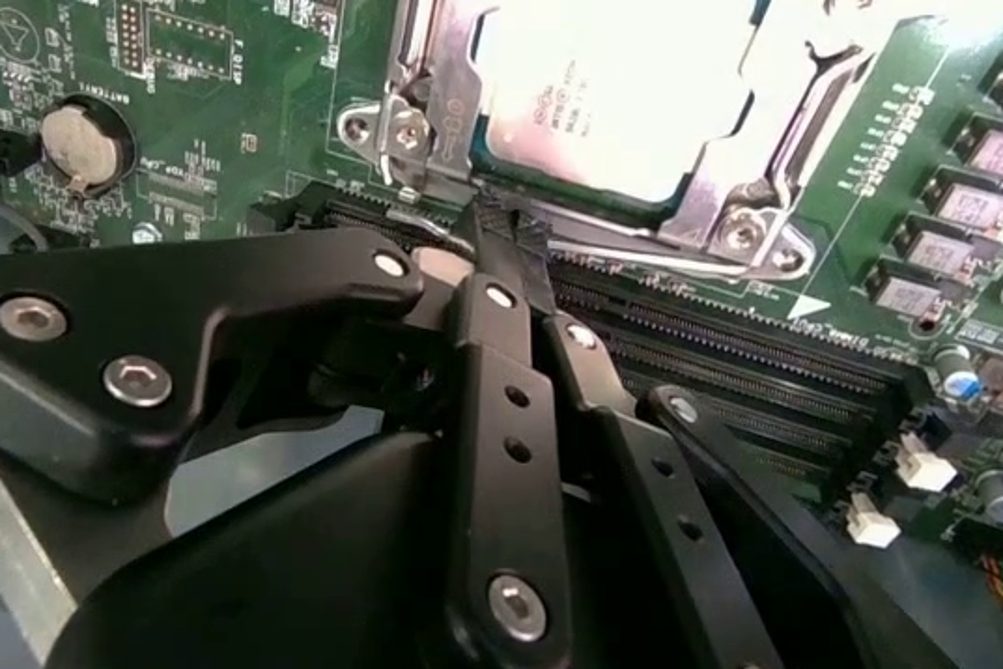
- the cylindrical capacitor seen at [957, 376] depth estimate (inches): 5.8
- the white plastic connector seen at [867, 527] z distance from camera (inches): 6.4
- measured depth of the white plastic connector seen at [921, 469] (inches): 5.9
